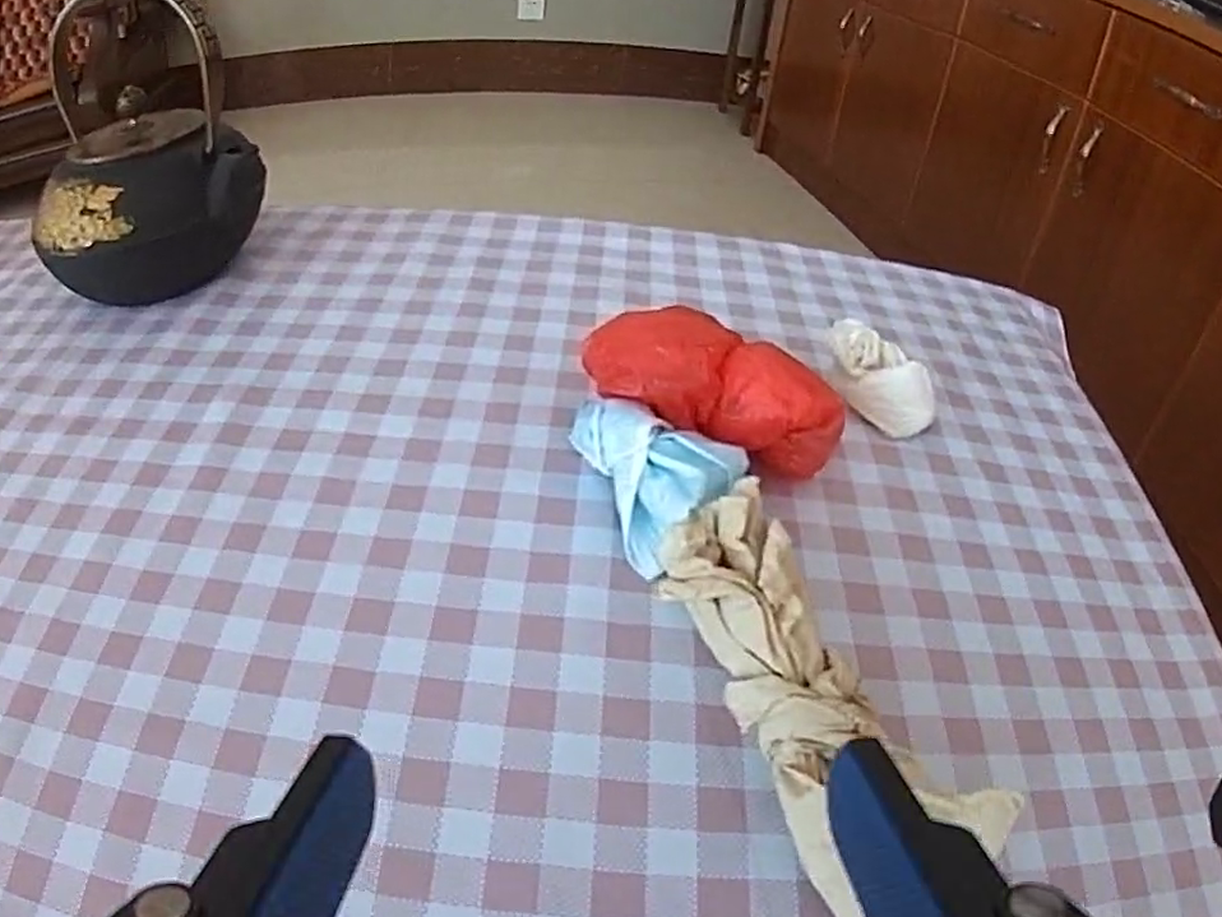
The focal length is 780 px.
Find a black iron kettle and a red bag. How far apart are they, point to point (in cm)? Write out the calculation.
Black iron kettle: at (151, 202), depth ≈ 33.1 cm
Red bag: at (703, 392), depth ≈ 28.5 cm
Gap in the image plane ≈ 29.7 cm
Depth gap = 33.1 − 28.5 = 4.6 cm
Total distance = √(gap in the image plane² + depth gap²) = √(29.7² + 4.6²) = 30.1 cm
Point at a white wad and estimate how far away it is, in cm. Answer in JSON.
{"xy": [890, 380], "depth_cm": 33.8}
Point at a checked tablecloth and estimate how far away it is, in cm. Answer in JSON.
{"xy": [106, 572], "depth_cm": 25.5}
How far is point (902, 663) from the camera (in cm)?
25.8
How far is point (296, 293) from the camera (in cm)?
40.0
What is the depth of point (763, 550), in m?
0.24
